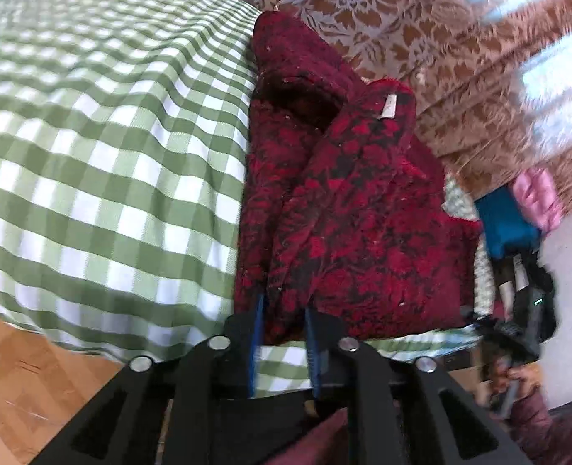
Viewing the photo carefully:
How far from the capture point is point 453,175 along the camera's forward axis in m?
0.798

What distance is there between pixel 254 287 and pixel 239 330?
39mm

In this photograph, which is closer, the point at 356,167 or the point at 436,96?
the point at 356,167

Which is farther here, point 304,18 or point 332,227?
point 304,18

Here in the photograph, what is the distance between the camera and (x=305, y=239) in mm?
119

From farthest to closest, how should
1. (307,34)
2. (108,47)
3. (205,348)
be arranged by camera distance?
(307,34)
(108,47)
(205,348)

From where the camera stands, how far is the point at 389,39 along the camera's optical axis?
444mm

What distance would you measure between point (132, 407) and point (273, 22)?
0.320 meters

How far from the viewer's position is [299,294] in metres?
0.113

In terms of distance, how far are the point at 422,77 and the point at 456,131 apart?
0.266 metres

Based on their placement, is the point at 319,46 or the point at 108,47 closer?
the point at 108,47

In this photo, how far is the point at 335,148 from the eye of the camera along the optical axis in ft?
0.427

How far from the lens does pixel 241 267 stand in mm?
127

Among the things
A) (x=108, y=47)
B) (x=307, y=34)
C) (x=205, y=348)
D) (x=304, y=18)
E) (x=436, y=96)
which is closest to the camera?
(x=205, y=348)

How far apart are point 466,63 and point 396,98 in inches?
21.98

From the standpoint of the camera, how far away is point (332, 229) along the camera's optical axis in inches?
4.95

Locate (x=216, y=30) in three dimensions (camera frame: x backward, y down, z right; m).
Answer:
(-0.215, -0.231, -0.077)

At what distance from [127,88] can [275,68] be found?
116mm

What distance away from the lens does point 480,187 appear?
2.608ft

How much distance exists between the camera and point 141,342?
90 millimetres

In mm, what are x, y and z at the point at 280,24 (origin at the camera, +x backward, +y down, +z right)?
(-209, -226, -5)

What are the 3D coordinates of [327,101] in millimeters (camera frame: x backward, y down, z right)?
(-177, -101, 32)
